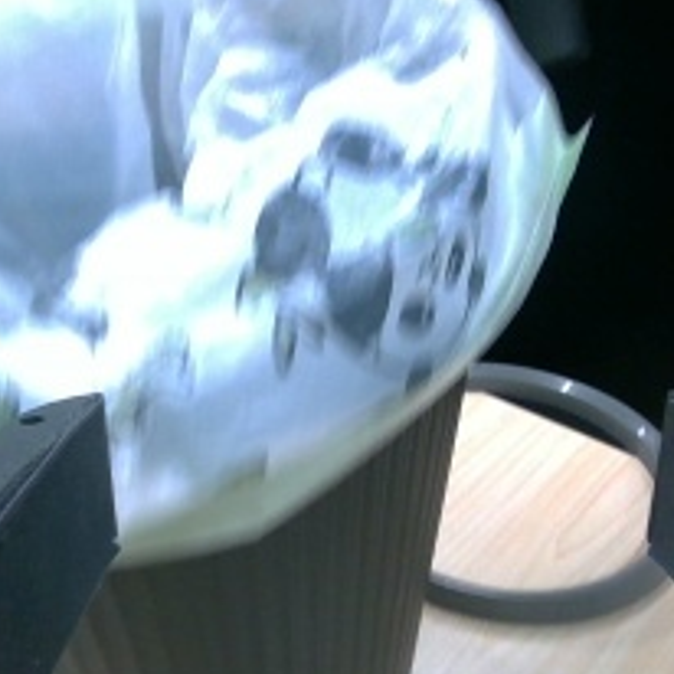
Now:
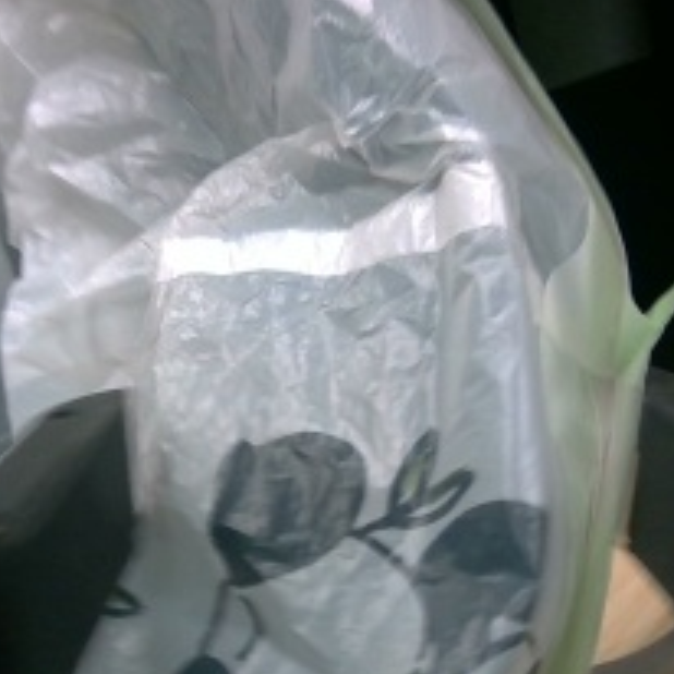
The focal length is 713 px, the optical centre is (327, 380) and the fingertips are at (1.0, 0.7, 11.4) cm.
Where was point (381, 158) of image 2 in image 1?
[433, 55]
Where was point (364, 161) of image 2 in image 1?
[424, 61]
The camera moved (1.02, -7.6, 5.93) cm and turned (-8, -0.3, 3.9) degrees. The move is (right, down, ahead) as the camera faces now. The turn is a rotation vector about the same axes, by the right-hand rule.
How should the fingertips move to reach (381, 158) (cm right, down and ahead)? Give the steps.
In image 1: (433, 55)
Lens distortion: small
With the camera's turn undone = (433, 55) rotated by (8, 0.3, -3.9) degrees = (418, -82)
Shift in y = -82 - 158 = -240 px
Pixels from centre = -82 - 380 = -462 px
Depth = (focal length · move down - pixels from centre · move ahead) / shift = (713 · (-7.6) - (-462) · 5.93) / (-240) = (-5418.8 - (-2739.66)) / (-240) = -2679.14 / (-240) = 11.2 cm
Right of the camera = (x - centre x) · depth / focal length = (381 - 327) · 11.2 / 713 = 0.8 cm
Down from the camera = (y - centre y) · depth / focal length = (158 - 380) · 11.2 / 713 = -3.5 cm
Offset = (right, down, depth) - fingertips = (0.8, -3.5, 11.2) - (1.0, 0.7, 11.4) = (-0.2, -4.2, -0.2) cm
Is that point where the fingertips would close? no
